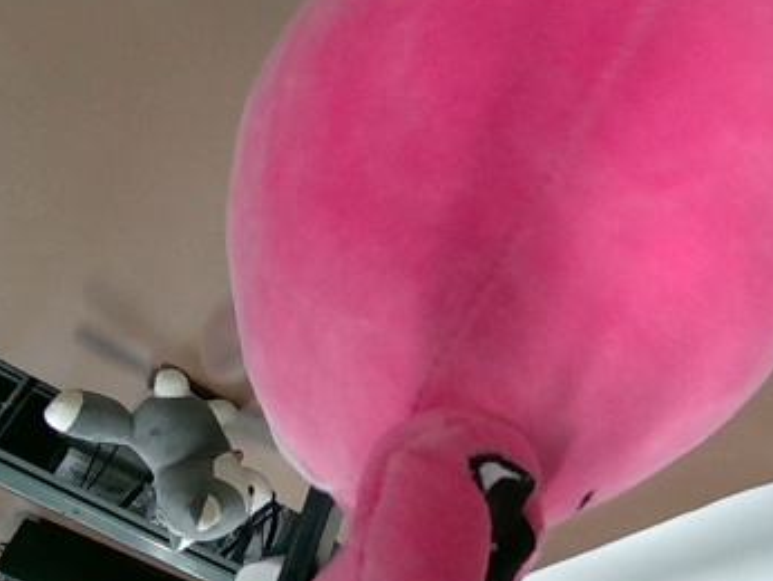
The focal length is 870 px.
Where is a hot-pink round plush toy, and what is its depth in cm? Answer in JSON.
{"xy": [557, 132], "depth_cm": 16.4}
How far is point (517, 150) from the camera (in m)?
0.16
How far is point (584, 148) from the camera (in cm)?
16.4
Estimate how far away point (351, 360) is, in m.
0.17
